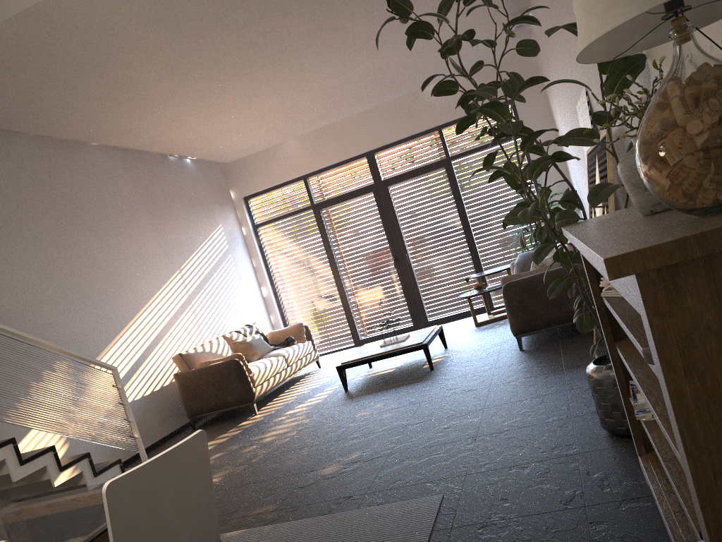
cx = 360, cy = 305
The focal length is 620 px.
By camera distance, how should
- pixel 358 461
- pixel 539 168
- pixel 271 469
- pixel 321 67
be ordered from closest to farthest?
1. pixel 539 168
2. pixel 358 461
3. pixel 271 469
4. pixel 321 67

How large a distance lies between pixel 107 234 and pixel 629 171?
21.4ft

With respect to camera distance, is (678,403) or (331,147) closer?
(678,403)

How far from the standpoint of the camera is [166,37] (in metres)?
4.90

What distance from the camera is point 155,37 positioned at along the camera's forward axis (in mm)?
4830

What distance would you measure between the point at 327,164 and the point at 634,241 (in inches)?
353

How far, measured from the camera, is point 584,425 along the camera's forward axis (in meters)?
3.63

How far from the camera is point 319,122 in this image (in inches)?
359

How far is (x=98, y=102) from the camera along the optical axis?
579 cm

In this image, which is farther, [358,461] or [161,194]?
[161,194]

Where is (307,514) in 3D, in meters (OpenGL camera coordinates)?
(-0.31, -1.20, -3.58)

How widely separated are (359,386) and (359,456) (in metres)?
2.49

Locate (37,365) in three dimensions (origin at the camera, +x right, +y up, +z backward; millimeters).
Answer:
(-2361, -436, -4550)

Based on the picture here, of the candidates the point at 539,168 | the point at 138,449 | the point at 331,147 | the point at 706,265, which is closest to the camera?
the point at 706,265

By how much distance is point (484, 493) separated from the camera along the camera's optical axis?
123 inches

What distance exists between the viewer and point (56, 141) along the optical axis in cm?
677

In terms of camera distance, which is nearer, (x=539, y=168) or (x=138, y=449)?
(x=539, y=168)

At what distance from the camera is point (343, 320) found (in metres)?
10.3

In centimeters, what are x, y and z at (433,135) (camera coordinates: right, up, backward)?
(110, 258, -949)

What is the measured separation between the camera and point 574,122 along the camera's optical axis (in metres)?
6.02

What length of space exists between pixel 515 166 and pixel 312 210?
6.42m

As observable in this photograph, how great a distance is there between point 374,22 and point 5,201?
388cm

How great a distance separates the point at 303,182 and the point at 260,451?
19.0 ft
